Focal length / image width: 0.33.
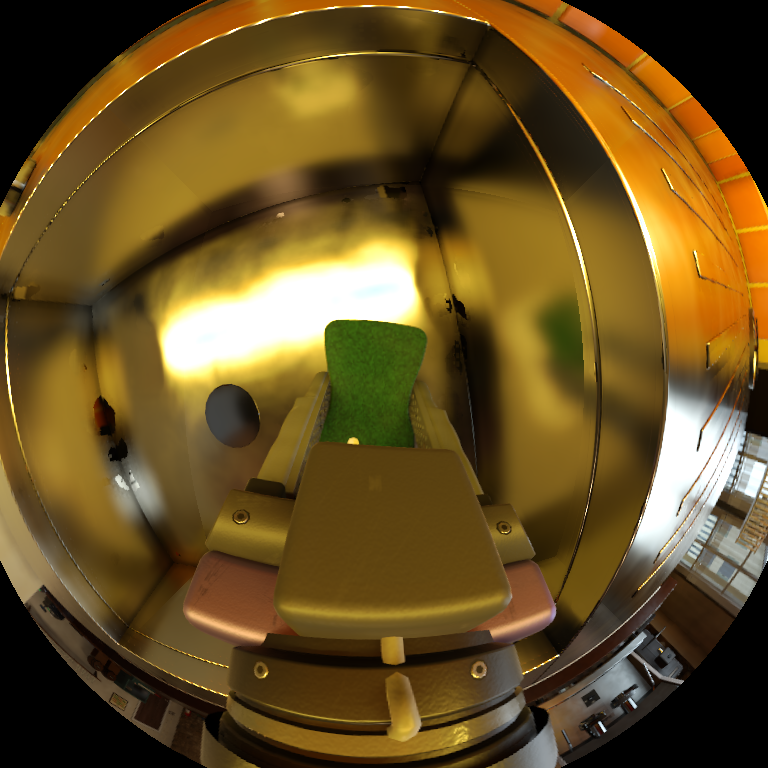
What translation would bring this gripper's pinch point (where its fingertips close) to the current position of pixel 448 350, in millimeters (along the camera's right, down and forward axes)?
(60, -29, 28)

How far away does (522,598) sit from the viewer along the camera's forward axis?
35 millimetres

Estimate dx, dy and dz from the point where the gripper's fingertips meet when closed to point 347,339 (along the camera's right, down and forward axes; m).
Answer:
(-0.013, -0.029, -0.021)

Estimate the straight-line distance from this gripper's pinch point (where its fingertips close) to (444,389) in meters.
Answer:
0.066

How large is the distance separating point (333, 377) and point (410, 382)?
0.046m

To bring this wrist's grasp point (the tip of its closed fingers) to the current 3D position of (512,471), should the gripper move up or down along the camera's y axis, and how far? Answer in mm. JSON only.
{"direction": "down", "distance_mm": 56}

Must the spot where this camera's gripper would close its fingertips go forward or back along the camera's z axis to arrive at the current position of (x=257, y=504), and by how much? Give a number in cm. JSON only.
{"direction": "back", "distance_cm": 11.4}

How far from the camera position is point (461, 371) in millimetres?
200

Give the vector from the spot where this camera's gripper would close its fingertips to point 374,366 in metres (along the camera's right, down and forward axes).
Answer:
(0.003, -0.013, -0.016)

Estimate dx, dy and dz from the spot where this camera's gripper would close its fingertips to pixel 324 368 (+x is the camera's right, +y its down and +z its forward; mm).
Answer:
(-36, -14, 21)

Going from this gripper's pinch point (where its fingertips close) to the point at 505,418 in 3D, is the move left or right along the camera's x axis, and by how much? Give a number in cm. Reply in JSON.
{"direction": "right", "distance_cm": 8.7}

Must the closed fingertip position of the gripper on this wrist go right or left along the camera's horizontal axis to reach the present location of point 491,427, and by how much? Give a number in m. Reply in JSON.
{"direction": "right", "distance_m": 0.087}

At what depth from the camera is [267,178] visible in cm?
12.8

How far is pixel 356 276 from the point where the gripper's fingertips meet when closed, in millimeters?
87

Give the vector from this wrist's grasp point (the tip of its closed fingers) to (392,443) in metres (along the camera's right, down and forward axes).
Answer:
(0.014, 0.036, -0.009)

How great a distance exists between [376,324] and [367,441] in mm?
73

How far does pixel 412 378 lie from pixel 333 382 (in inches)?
1.86

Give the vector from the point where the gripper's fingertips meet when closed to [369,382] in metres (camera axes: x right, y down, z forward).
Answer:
(0.000, -0.003, -0.015)

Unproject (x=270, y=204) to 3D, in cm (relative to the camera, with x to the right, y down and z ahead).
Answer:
(-9.5, -15.1, 16.2)

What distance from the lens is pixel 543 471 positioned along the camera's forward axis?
113mm
